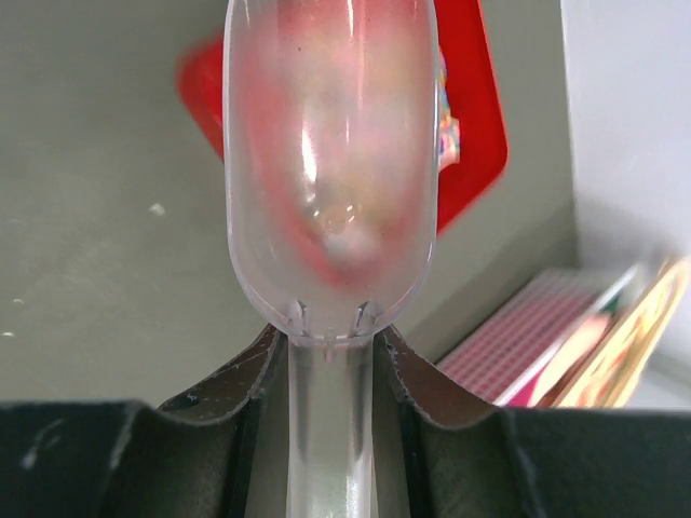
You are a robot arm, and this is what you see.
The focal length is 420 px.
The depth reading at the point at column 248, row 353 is 10.2 cm.
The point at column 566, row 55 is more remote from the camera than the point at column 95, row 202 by 19.0 cm.
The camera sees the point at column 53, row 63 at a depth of 20.5 cm.
